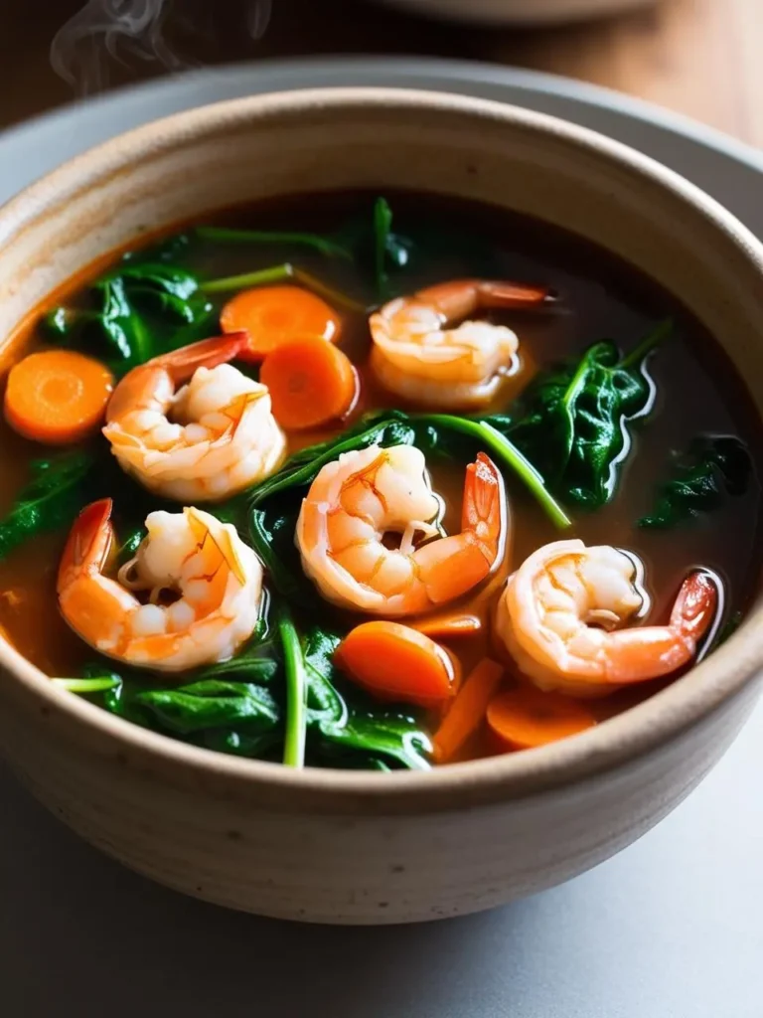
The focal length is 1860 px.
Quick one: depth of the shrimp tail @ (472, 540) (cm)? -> That's 44.6 centimeters.
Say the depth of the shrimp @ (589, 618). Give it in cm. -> Estimated at 43.7 centimeters.
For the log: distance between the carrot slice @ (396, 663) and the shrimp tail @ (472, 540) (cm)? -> It comes to 3.8 centimeters.
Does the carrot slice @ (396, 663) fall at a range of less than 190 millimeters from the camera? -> Nope.
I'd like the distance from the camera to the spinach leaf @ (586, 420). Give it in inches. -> The camera is 18.9 inches from the spinach leaf @ (586, 420).
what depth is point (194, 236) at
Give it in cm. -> Its depth is about 54.0 centimeters.
